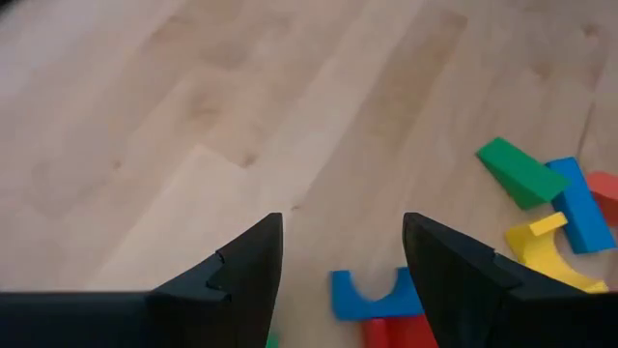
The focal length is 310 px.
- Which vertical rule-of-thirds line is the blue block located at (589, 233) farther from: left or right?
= left
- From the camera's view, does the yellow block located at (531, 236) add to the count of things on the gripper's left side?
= no
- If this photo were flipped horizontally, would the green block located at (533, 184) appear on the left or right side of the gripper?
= left
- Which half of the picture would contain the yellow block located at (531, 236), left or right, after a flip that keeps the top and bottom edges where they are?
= left
